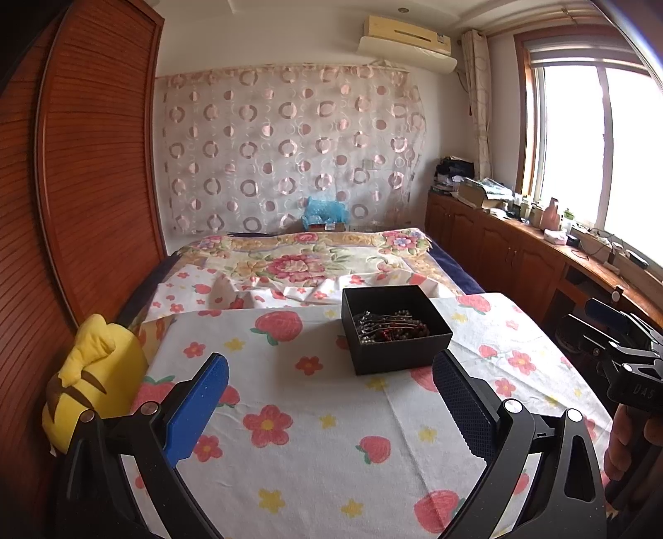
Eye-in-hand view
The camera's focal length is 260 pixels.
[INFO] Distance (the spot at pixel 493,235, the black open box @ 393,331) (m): 1.5
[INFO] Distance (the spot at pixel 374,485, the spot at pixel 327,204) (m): 2.1
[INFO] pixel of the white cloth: 314,447
